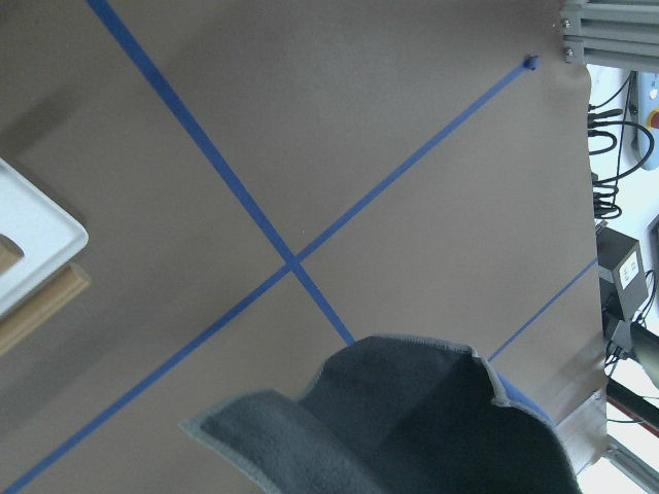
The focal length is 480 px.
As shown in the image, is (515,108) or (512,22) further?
(515,108)

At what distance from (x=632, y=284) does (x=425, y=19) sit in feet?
2.760

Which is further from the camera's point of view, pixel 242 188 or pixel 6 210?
pixel 242 188

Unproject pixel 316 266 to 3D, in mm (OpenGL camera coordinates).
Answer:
(-13, -16, -466)

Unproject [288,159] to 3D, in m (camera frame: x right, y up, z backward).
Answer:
(-0.034, 0.076, -0.400)

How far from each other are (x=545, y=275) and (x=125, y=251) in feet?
1.927

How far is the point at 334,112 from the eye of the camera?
40.4 centimetres

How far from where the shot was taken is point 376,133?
0.436m

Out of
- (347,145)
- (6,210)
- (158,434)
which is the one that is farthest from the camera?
(158,434)

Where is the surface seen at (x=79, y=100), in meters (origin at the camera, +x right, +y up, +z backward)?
(-0.159, 0.095, -0.303)

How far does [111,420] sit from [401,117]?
0.374m

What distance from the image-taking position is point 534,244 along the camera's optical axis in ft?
2.154

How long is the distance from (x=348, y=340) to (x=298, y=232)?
163 mm

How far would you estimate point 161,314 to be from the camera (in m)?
0.399

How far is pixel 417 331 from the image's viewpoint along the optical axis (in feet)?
1.974

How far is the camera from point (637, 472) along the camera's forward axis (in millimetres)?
1275

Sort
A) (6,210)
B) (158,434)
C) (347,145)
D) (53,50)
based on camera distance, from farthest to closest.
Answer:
(158,434) → (347,145) → (6,210) → (53,50)

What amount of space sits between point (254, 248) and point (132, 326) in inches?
4.66

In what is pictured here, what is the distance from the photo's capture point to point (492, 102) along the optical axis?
0.497m

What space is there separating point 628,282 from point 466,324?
0.533 metres

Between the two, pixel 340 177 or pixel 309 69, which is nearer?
pixel 309 69

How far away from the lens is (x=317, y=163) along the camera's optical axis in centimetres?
41.6

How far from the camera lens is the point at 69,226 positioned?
330 millimetres
